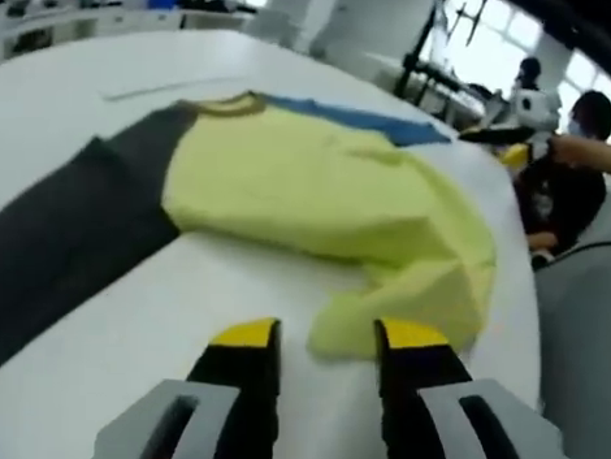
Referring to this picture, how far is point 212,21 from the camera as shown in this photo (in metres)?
2.00

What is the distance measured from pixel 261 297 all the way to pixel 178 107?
0.26 meters

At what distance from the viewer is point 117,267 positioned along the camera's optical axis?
0.453 ft

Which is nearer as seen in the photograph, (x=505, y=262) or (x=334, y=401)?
(x=334, y=401)

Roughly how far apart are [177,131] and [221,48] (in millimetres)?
547

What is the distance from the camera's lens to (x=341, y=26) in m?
3.85

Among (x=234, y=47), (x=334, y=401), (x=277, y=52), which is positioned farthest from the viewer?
(x=277, y=52)

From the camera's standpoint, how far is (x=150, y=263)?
0.491 feet

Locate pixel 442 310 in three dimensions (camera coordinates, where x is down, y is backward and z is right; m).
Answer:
(0.049, -0.144, 0.079)

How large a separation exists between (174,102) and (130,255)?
254mm

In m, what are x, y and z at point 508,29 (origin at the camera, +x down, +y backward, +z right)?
(-3.117, -2.577, 3.206)

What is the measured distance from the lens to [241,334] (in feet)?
0.33

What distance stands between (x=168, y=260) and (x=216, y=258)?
32mm

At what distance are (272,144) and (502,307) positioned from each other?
0.29m

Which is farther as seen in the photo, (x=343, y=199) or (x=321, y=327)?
(x=343, y=199)

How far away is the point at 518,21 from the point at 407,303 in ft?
16.99

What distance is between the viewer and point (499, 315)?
19.7 centimetres

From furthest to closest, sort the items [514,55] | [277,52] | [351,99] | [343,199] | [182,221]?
[514,55]
[277,52]
[351,99]
[343,199]
[182,221]

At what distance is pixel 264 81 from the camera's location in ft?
1.53

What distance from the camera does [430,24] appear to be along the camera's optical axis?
70.3 centimetres

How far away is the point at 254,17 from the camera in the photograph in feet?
6.37

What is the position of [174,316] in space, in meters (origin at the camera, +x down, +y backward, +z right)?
(0.048, -0.133, -0.071)

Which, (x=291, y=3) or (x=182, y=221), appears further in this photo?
(x=291, y=3)
